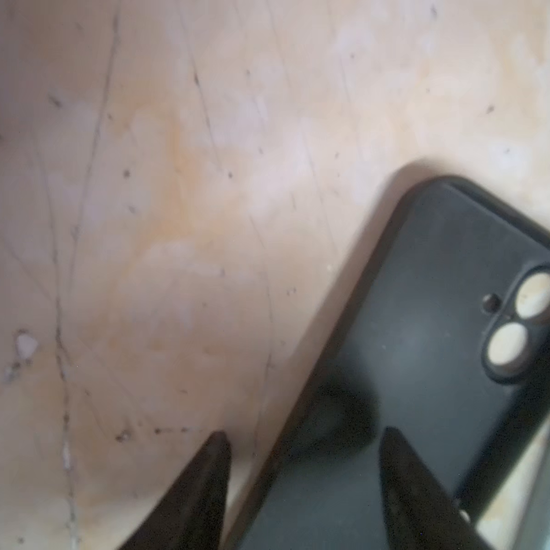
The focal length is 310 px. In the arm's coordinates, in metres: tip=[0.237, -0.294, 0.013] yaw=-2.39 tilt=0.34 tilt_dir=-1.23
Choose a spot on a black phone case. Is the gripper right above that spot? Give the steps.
Black phone case: pixel (452, 310)
Spot straight below the gripper: (300, 445)
Error right in the image ≈ 0.048 m
Error up in the image ≈ 0.038 m
Image right, in the arm's axes = (cos(yaw), sin(yaw)) = (cos(-2.39), sin(-2.39)) = (-0.731, -0.683)
Image up, in the arm's axes = (-sin(yaw), cos(yaw)) = (0.683, -0.731)
Move = error right × image right + error up × image up = 0.048 × (-0.731, -0.683) + 0.038 × (0.683, -0.731) = (-0.009, -0.061) m
New position = tip + move = (0.237, -0.294) + (-0.009, -0.061) = (0.228, -0.355) m
Distance to move = √((-0.009)² + (-0.061)²) = 0.062 m
Lined up (within 0.02 m)? 0.062 ≥ 0.02, so no
